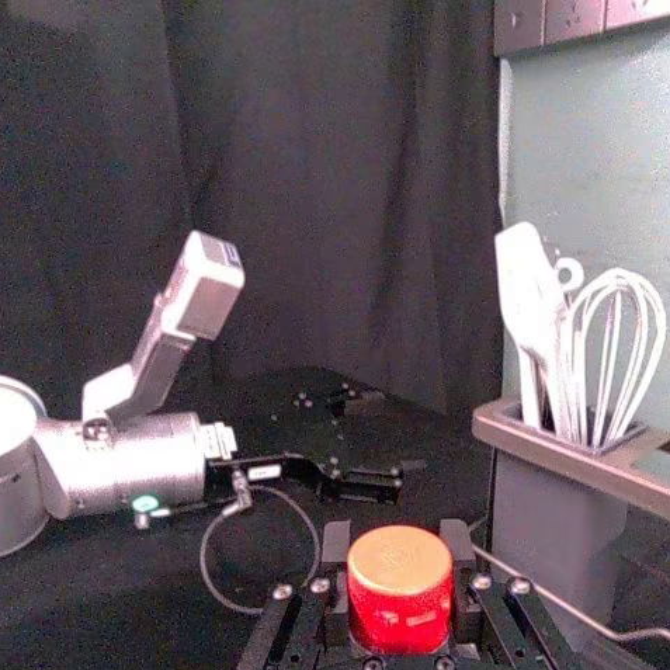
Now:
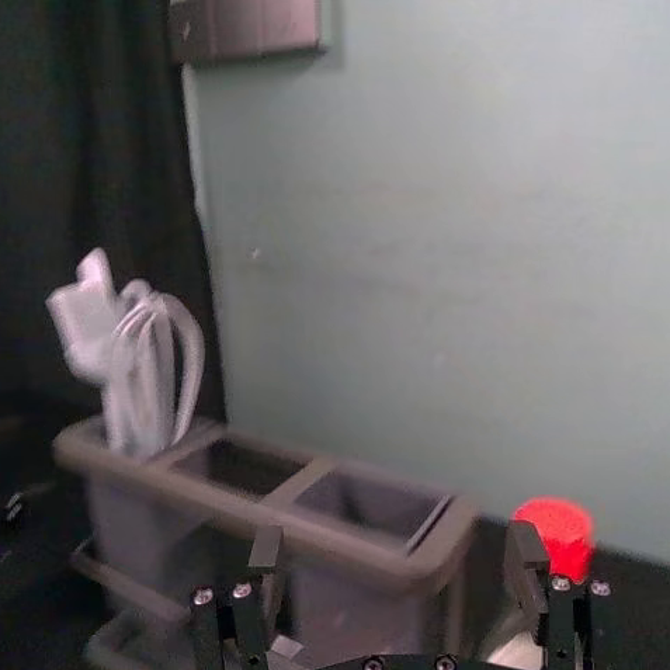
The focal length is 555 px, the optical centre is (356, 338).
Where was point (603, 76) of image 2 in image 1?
out of view
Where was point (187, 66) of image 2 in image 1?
[505, 58]
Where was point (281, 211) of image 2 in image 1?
[596, 207]
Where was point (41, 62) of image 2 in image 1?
[377, 64]
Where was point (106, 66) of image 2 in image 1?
[430, 64]
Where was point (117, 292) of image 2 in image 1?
[414, 286]
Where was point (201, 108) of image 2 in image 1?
[514, 102]
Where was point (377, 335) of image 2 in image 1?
out of view
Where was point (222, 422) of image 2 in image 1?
hidden
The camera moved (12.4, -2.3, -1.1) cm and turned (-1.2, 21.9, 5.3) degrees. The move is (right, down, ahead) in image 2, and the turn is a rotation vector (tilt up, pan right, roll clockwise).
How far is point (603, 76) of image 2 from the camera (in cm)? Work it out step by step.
In image 1: out of view, so can't triangulate
Depth: about 62.8 cm
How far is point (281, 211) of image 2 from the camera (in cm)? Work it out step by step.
In image 1: (596, 207)
Lens distortion: small
Corrected for the turn = (596, 207) rotated by (1.2, -21.9, -5.3) degrees = (359, 195)
Parallax in x = 359 - 281 = 78 px
Pixels from centre = 359 - 356 = 3 px
Depth = (focal length * move right - pixels from centre * move ahead) / parallax = (555 * 12.4 - 3 * (-1.1)) / 78 = (6882 - (-3.3)) / 78 = 6885.3 / 78 = 88.3 cm
